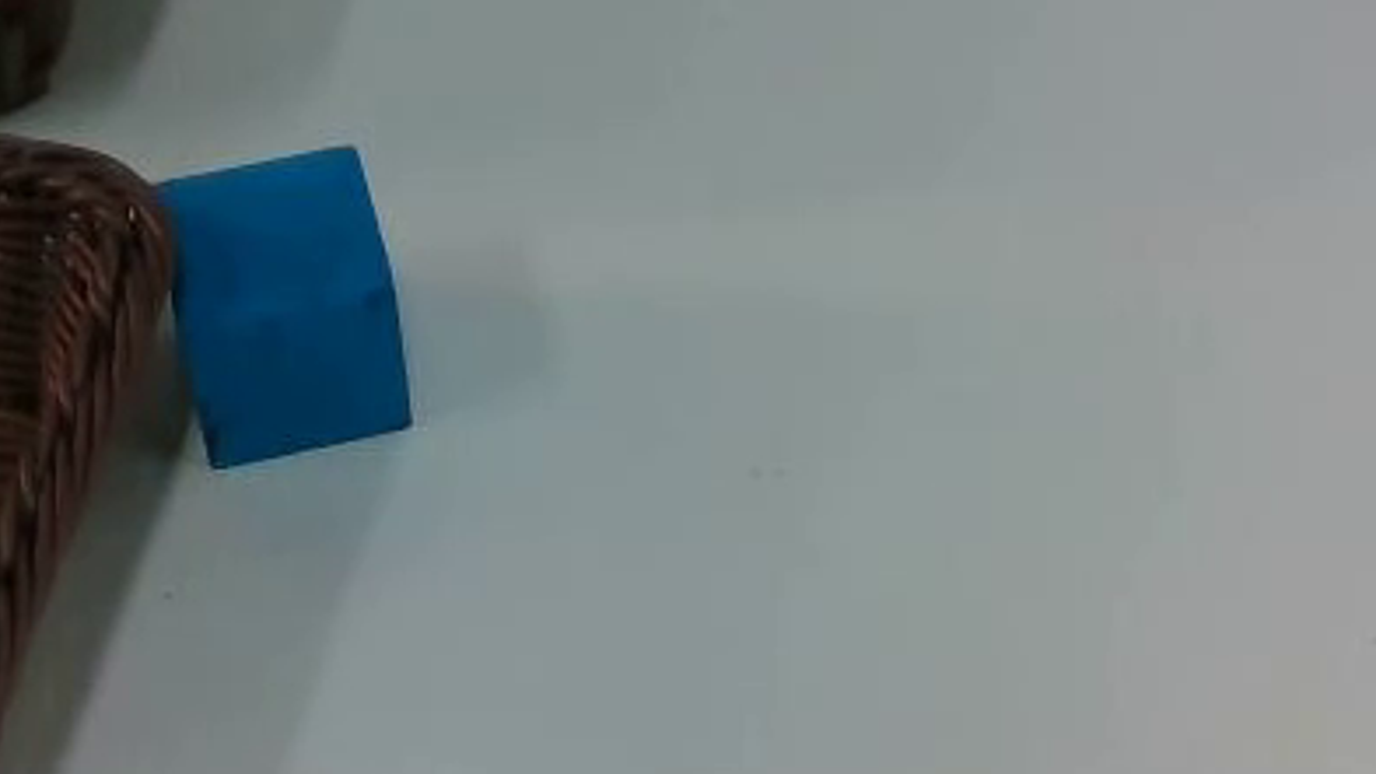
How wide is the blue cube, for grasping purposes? 4.8cm
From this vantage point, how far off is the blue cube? 47.2cm
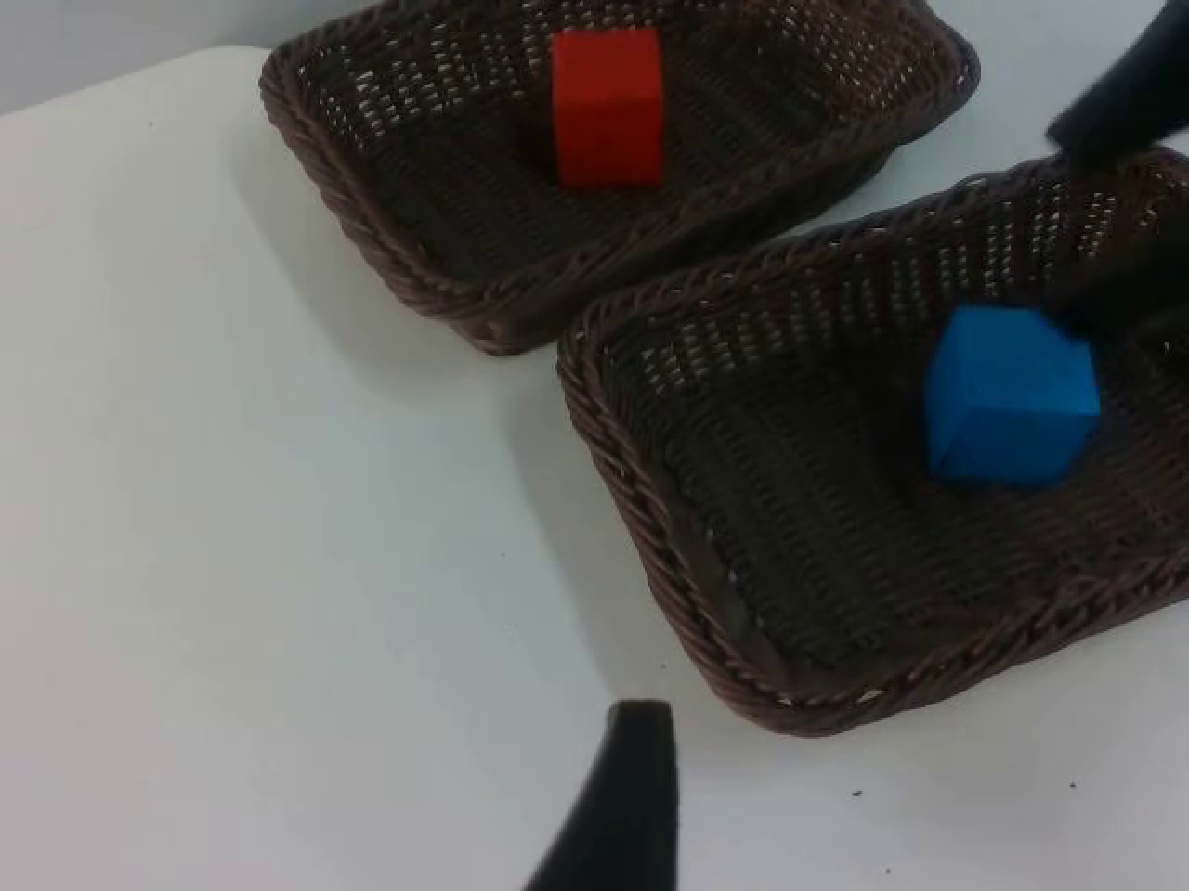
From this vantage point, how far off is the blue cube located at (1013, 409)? 42.1cm
